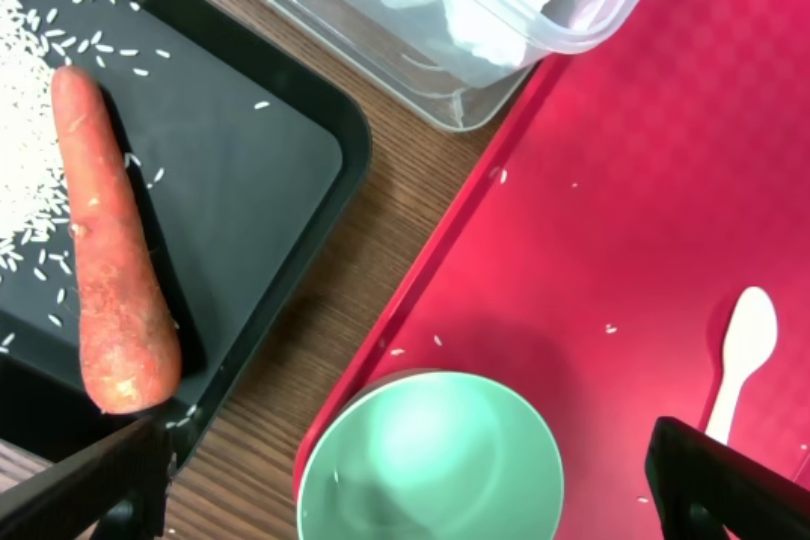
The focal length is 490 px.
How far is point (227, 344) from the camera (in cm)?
23.9
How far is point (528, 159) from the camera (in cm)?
25.9
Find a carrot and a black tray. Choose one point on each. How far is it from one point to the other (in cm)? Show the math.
Carrot: pixel (130, 341), depth ≈ 19.9 cm
Black tray: pixel (264, 165), depth ≈ 23.5 cm
Difference across the image ≈ 9.1 cm
Depth difference = 23.5 - 19.9 = 3.6 cm
Distance = sqrt(difference across the image^2 + depth difference^2) = sqrt(9.1^2 + 3.6^2) = 9.8 cm
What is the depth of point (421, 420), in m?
0.258
